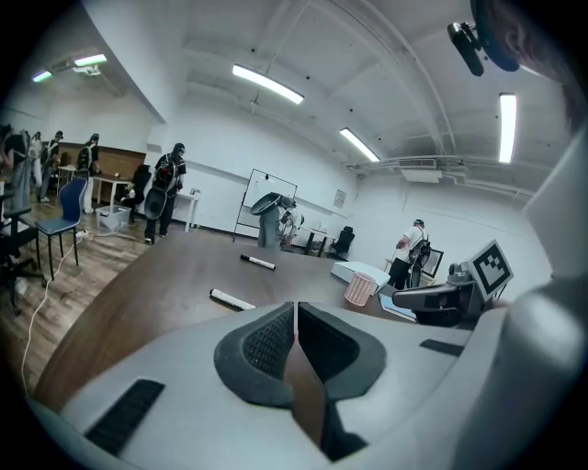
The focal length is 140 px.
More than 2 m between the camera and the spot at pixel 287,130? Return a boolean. true
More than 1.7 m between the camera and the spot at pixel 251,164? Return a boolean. true
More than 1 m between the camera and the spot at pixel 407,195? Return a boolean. true
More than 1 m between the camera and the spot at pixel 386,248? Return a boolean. true
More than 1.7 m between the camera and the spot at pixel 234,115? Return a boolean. true
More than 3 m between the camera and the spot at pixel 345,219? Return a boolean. true
